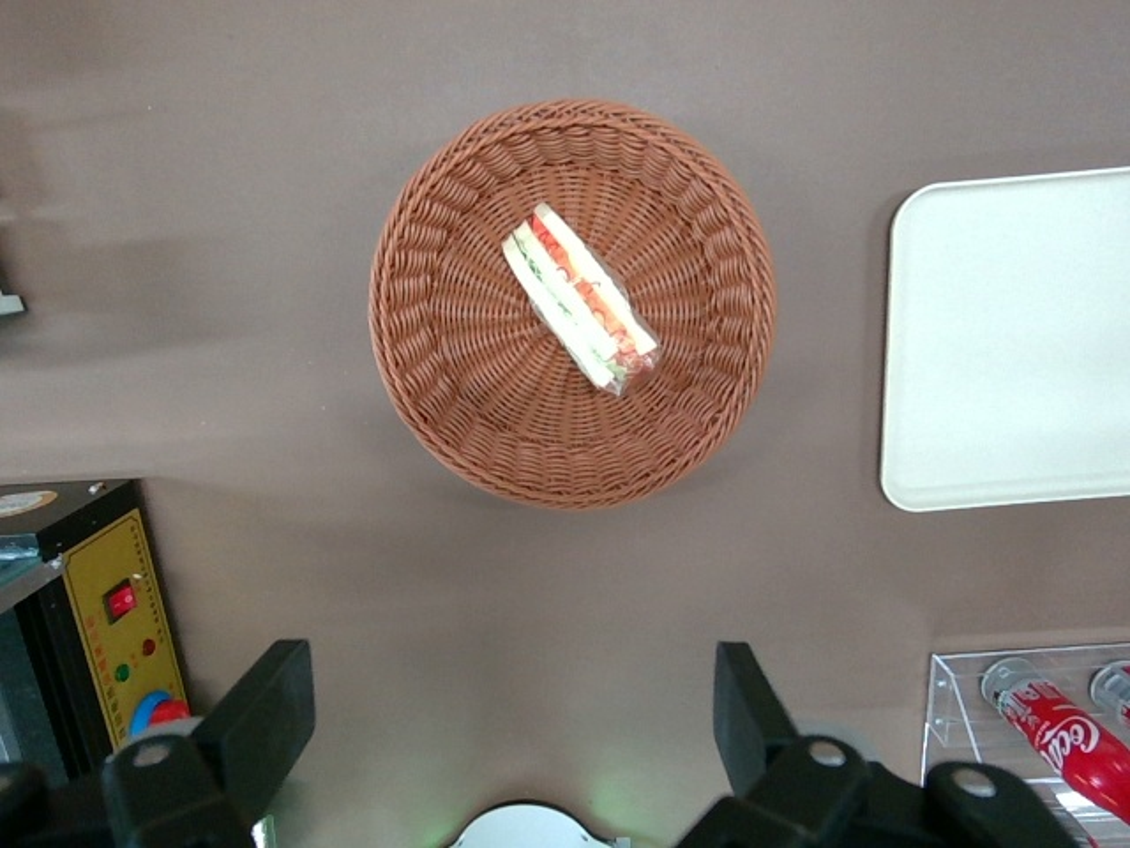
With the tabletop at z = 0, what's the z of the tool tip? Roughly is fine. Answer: The tips are 0.41 metres up.
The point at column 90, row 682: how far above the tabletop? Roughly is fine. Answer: It's 0.12 metres up.
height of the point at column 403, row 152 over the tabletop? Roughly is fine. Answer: Its height is 0.00 metres.
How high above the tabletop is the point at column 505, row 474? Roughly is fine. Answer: Its height is 0.04 metres.
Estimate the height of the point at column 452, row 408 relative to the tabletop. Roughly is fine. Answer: Its height is 0.03 metres.
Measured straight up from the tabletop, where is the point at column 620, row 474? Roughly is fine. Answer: Its height is 0.04 metres.
